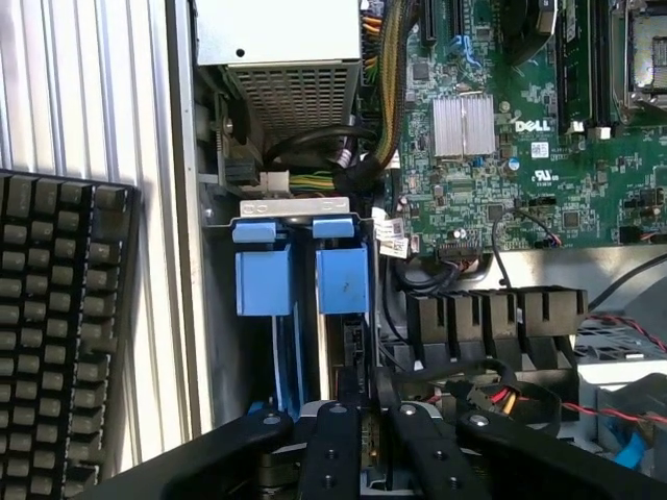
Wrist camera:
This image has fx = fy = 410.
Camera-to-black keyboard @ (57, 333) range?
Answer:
Approx. 0.290 m
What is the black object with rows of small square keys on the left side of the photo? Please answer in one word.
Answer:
Keyboard
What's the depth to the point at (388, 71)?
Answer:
Approx. 0.223 m
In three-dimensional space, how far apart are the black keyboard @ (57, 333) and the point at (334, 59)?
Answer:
Approx. 0.272 m
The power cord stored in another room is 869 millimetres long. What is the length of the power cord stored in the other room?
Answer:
869 millimetres
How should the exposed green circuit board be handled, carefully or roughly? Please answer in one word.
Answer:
Carefully
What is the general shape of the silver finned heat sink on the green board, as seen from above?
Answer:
Roughly square
